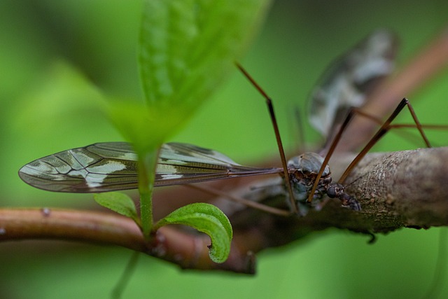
The depth of the green leaf @ column 205, row 225 is 7.1 centimeters.
A string stretched from the plant stem @ column 146, row 189 to the green leaf @ column 205, row 225 would measure 0.6 centimeters.
Going straight from the crane fly @ column 215, row 162 to the spot at column 44, row 112 covers 2.4 centimeters.
The distance from the camera to the spot at column 113, row 157 is 8.5 centimeters.
